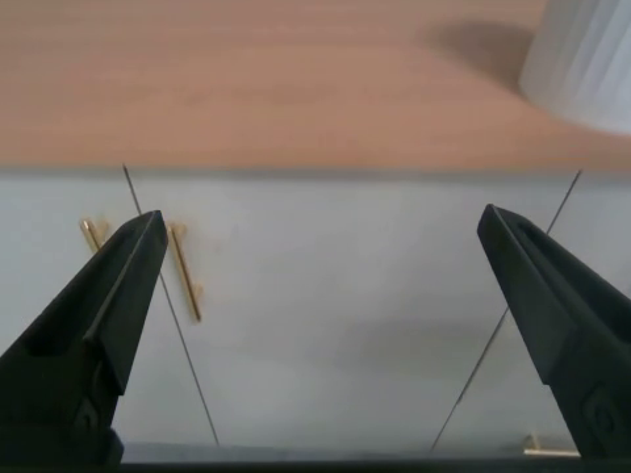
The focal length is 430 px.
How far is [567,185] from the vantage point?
1.213ft

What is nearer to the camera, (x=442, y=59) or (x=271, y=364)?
(x=442, y=59)

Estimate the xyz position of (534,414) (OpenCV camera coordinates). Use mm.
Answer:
(382, 312, 759)

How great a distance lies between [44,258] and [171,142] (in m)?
0.199

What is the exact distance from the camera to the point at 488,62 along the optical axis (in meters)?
0.495

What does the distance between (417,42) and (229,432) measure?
76.5 cm

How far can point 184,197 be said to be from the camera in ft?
1.203

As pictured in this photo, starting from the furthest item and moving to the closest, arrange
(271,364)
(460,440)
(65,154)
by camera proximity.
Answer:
(460,440), (271,364), (65,154)

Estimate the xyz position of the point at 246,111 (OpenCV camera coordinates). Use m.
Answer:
(-0.067, -0.119, 0.402)

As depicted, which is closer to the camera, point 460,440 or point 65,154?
point 65,154

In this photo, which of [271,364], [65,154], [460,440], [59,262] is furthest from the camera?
[460,440]

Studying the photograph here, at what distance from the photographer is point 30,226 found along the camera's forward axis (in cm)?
39.0

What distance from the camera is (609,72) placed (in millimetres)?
342

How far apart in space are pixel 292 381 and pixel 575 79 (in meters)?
0.518

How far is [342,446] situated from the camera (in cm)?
89.5

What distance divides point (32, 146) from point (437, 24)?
52.2 cm

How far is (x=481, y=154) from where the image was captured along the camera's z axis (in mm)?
355

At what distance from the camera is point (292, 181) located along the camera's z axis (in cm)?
35.3

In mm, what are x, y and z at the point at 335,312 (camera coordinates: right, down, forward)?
(22, 89, 504)

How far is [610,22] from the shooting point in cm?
32.5

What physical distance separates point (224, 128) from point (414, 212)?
18.7 cm

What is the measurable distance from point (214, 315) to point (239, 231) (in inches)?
6.11

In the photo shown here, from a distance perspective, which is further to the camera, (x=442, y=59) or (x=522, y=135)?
(x=442, y=59)
